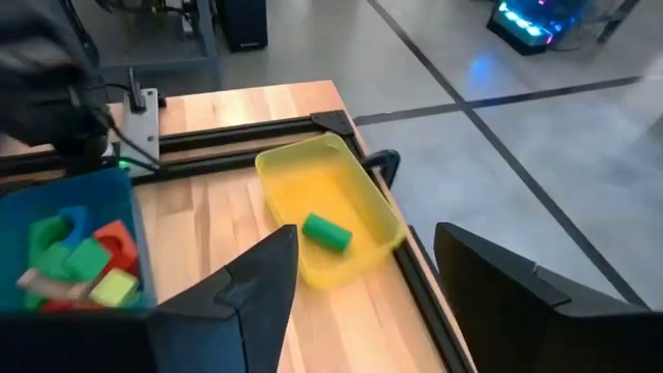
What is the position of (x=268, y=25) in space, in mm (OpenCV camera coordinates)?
(-444, -1152, 2416)

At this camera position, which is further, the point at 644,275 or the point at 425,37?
the point at 425,37

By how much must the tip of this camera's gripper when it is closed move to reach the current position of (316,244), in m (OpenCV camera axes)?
(-0.028, 0.058, 0.322)

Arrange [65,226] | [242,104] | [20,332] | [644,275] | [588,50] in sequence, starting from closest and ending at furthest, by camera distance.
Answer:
[20,332] → [65,226] → [242,104] → [644,275] → [588,50]

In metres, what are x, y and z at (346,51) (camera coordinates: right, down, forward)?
(0.112, -0.914, 2.295)

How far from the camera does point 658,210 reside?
166.5cm

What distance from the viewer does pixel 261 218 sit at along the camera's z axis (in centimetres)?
45.6

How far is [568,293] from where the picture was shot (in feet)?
0.202

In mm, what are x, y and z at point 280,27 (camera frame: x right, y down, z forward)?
(-361, -1134, 2411)

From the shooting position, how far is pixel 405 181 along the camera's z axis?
1.625 meters

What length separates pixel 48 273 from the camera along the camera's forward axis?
31.6 cm

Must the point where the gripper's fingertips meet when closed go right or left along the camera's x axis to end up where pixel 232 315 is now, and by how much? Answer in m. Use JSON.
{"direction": "left", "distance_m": 0.027}

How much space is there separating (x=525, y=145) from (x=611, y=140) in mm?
595

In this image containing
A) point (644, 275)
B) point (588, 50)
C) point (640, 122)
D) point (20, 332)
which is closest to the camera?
point (20, 332)

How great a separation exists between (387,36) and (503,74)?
34.04 inches

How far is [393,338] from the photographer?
0.378 m

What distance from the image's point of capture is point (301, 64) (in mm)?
2143

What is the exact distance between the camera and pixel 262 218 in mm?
457

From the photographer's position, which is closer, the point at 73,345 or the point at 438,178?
the point at 73,345

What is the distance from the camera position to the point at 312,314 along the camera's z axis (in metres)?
0.385

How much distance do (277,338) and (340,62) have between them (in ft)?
7.502

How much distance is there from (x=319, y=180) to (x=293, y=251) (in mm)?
406

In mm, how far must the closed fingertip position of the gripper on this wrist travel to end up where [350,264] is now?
275

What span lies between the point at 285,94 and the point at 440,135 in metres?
1.420

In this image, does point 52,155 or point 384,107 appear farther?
point 384,107

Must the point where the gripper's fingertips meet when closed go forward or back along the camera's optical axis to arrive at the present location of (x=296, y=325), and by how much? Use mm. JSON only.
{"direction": "forward", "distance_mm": 267}

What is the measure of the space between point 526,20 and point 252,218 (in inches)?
113.01
